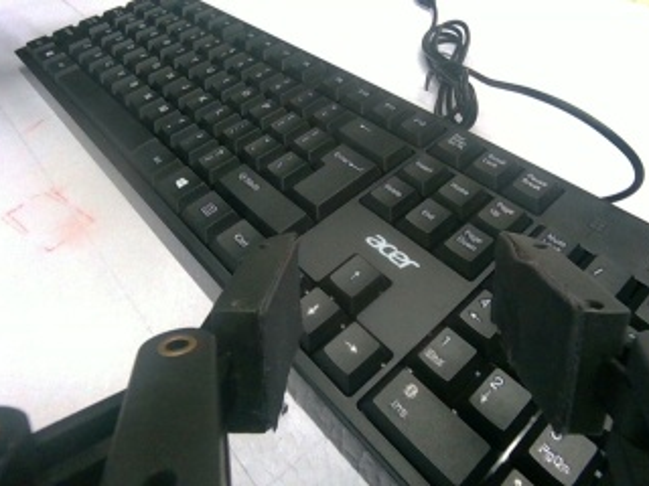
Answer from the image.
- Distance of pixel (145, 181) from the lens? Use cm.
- 20.9 cm
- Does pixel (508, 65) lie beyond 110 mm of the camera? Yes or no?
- Yes
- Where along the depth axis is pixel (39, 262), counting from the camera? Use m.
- 0.204 m
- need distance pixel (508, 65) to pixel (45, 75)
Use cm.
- 29.4 cm
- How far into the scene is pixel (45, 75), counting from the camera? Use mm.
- 292 mm
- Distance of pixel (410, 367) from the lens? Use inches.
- 5.3 in
